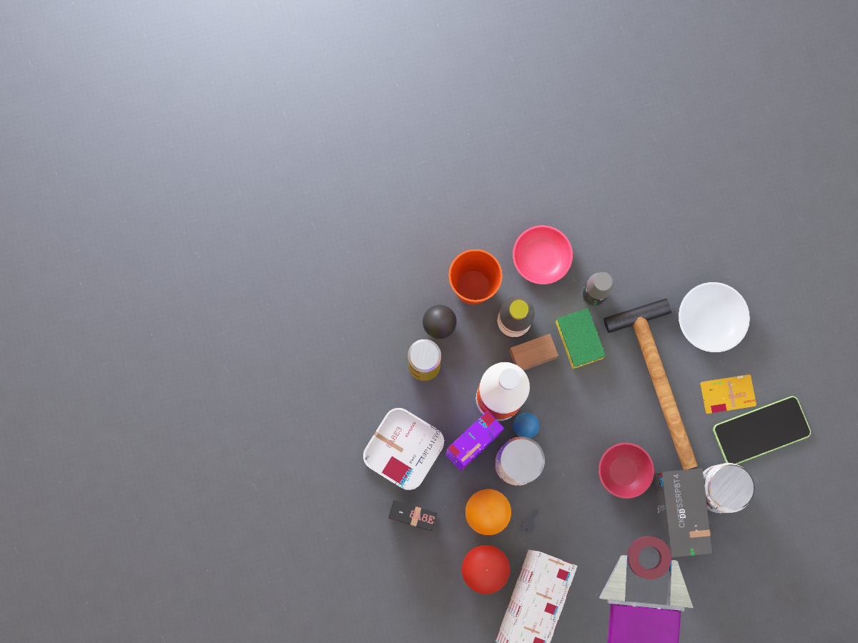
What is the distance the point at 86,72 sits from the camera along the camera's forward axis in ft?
7.86

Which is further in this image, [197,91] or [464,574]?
[197,91]

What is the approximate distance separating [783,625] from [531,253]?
0.74 metres

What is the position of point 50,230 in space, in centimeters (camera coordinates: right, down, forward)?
(-64.4, -15.5, 235.4)

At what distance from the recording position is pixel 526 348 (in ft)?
7.50

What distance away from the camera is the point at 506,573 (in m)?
2.21

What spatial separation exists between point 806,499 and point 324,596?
2.659 ft

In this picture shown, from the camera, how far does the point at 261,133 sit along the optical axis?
2381 millimetres

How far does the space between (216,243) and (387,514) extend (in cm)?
54.3

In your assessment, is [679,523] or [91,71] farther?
[91,71]

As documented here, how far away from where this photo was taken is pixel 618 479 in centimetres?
228.9

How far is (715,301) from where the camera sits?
2.33 metres

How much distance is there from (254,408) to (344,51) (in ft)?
2.10

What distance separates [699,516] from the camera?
2.21 m

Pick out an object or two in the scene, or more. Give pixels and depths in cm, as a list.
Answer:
- box [474, 441]: 212.1 cm

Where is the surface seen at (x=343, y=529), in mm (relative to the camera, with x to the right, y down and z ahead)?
(-141, 343, 2279)

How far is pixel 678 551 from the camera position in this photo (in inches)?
86.51
